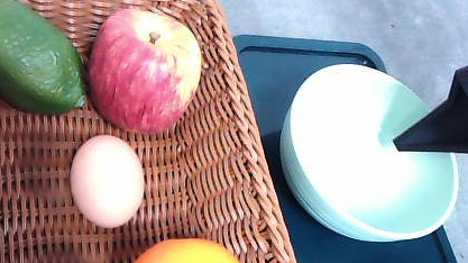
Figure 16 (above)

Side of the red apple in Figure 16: left.
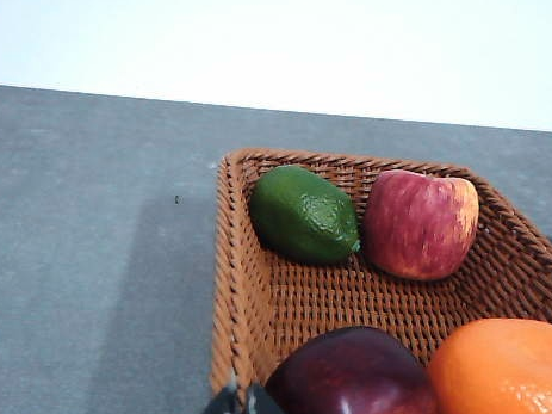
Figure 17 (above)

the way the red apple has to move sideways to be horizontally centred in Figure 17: left.
